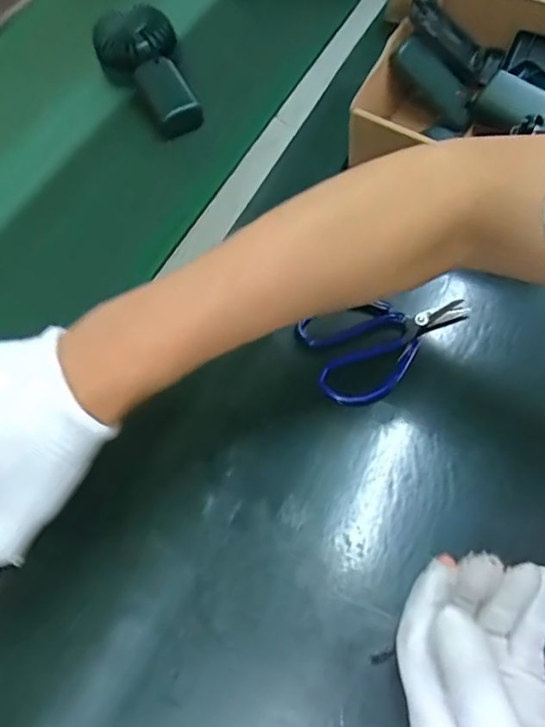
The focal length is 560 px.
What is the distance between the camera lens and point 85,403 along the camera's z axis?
0.28 meters

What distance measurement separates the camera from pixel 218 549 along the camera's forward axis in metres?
0.36

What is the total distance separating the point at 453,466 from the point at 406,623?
11.5 cm

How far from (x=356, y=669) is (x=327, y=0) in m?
0.76

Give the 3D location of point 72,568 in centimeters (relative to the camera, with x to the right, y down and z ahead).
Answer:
(-12.1, 12.5, 35.7)

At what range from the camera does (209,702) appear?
1.066ft

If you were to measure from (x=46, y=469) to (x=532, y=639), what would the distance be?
0.884ft

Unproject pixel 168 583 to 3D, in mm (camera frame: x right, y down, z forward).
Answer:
(-63, 134, 354)

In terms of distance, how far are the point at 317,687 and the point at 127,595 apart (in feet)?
0.41

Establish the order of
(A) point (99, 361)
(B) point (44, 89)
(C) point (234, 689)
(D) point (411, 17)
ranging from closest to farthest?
(A) point (99, 361) < (C) point (234, 689) < (D) point (411, 17) < (B) point (44, 89)

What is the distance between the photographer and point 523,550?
341 mm

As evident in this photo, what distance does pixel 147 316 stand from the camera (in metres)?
0.29

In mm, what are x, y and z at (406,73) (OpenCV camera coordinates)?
(119, -257, 482)

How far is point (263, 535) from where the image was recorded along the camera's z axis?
1.179ft

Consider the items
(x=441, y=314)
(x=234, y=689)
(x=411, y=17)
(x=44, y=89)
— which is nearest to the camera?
(x=234, y=689)

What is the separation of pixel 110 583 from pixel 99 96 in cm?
49.8

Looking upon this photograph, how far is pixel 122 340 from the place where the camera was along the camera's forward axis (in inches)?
11.20

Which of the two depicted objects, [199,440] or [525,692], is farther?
[199,440]

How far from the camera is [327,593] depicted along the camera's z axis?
34.1cm

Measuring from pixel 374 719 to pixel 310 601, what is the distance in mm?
68

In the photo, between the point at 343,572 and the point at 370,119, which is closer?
the point at 343,572

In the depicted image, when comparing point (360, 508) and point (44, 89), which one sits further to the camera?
point (44, 89)

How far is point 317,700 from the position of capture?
32.0 cm
